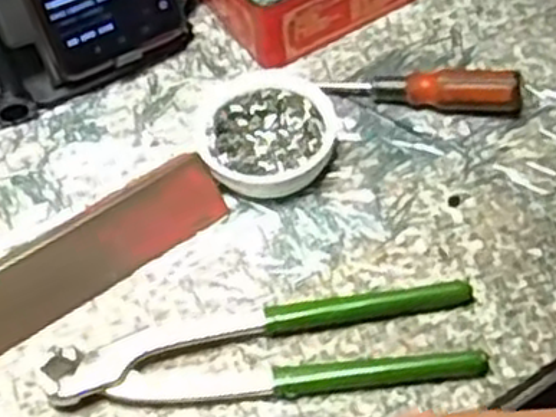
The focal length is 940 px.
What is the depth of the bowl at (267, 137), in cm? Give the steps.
Edge pixels: (196, 135), (339, 135)
Actual size parallel to the image plane ≈ 7.7 cm
Apparent size = 339 - 196 = 143 px
Depth = focal length · actual size / apparent size = 940 · 7.7 / 143 = 50.6 cm
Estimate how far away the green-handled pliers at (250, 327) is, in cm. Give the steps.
Edge pixels: (45, 366), (467, 308)
Actual size parallel to the image plane ≈ 19.8 cm
Apparent size = √((467 - 45)² + (366 - 308)²) = 426 px
Depth = focal length · actual size / apparent size = 940 · 19.8 / 426 = 43.7 cm
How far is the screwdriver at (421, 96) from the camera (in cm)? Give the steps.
Edge pixels: (323, 84), (523, 94)
Actual size parallel to the image plane ≈ 11.1 cm
Apparent size = √((523 - 323)² + (94 - 84)²) = 200 px
Depth = focal length · actual size / apparent size = 940 · 11.1 / 200 = 52.2 cm
